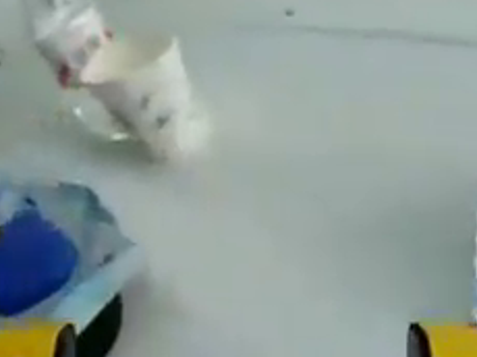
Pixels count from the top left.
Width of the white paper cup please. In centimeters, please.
5.7 cm.

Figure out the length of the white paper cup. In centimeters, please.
10.5 cm.

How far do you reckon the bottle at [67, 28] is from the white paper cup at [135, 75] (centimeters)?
7.8 cm.

